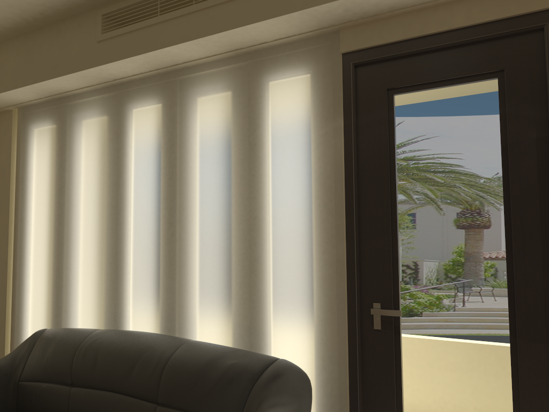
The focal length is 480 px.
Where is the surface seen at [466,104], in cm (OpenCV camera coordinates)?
(92, -49, 229)

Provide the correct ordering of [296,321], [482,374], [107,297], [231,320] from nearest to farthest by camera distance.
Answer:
[482,374] < [296,321] < [231,320] < [107,297]

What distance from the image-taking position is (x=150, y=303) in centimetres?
310

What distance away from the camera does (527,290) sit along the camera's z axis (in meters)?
2.08

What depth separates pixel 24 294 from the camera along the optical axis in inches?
148

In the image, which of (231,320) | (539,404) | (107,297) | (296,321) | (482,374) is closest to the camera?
(539,404)

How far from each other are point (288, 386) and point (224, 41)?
6.17ft

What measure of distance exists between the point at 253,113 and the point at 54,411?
212 centimetres

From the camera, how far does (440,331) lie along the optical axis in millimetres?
2279

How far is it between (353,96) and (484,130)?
67 centimetres

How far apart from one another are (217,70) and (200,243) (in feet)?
3.54

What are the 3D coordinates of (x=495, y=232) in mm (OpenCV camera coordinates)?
(1017, 120, 2191)

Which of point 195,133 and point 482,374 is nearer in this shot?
point 482,374

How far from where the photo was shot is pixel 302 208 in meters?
2.60

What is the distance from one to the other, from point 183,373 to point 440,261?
140cm

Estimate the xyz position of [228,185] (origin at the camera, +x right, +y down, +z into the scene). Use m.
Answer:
(-0.28, -0.12, 2.86)

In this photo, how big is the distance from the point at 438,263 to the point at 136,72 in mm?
2256

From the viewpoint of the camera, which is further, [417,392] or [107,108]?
[107,108]

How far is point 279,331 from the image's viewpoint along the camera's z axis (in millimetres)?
2627

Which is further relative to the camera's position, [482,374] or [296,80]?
[296,80]

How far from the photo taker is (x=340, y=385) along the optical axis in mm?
2432

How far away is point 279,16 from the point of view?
242 cm

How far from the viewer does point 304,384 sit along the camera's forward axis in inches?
89.6
